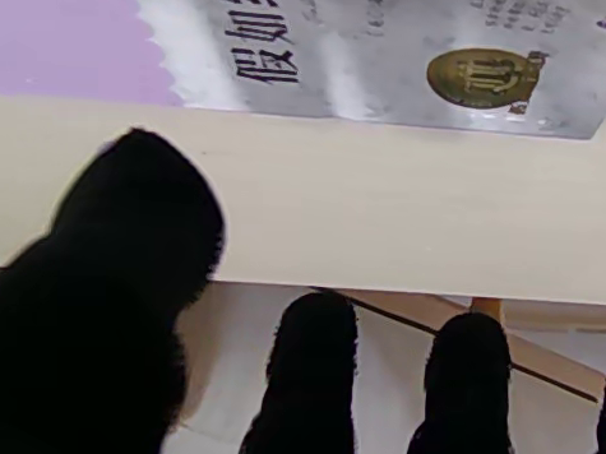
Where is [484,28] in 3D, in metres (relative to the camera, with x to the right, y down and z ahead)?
(0.041, -0.046, 0.154)

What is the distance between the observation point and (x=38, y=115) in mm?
234

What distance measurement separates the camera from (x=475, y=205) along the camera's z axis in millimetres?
255

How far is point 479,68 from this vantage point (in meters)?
0.169

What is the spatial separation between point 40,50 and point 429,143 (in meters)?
0.107

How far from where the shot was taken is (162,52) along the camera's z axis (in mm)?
188

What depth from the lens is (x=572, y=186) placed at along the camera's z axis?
228mm

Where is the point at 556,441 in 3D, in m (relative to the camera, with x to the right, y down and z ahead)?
(0.154, 0.132, 0.413)

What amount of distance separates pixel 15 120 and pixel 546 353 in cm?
33.6

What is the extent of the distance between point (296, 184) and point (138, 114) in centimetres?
6.2

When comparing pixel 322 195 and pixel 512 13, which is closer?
pixel 512 13

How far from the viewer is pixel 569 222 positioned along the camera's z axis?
25.9cm

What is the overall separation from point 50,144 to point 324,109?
102mm

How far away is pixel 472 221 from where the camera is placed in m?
0.270

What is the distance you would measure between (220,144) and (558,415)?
11.72 inches

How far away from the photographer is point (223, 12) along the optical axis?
166 millimetres

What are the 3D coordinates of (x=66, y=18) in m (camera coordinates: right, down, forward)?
(-0.054, -0.050, 0.179)

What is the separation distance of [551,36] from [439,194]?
104 millimetres

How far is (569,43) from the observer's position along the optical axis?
0.502ft
